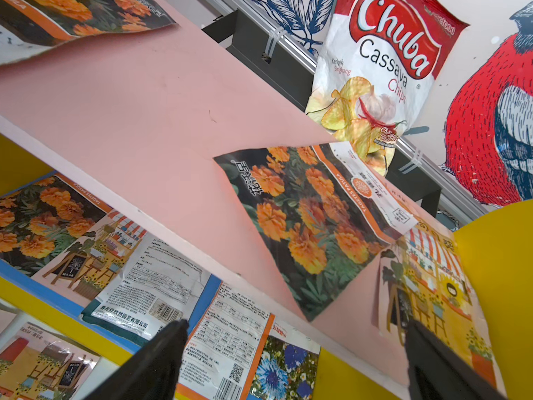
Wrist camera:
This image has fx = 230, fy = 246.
In the pointing direction, the distance still to close between the jaws and the shop-front bag at (434, 281) is 87 mm.
The lateral correction needed for the shop-front bag at (434, 281) is to the right.
